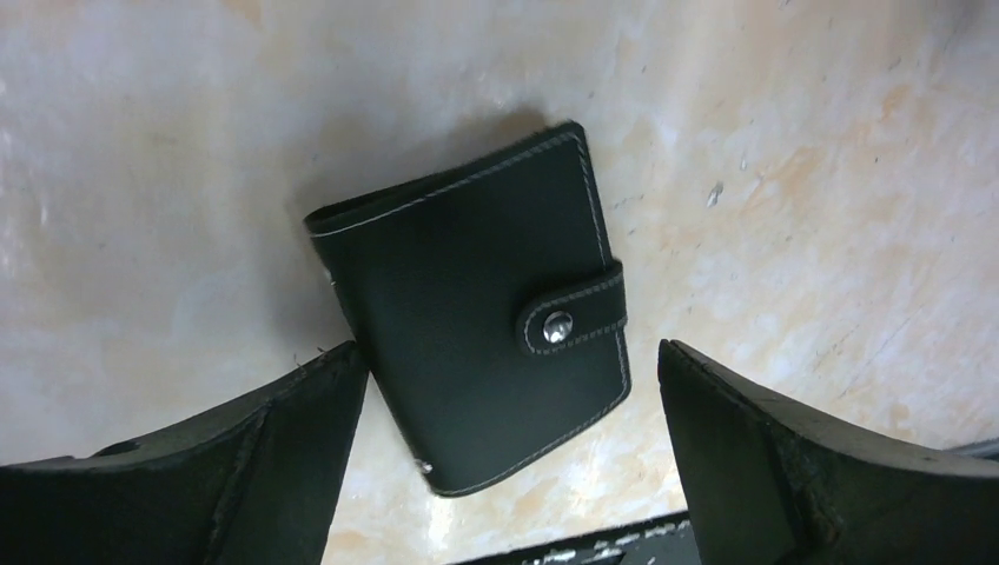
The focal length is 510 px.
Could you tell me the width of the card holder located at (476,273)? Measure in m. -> Probably around 0.078 meters.
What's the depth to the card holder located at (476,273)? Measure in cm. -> 13.5 centimeters, roughly.
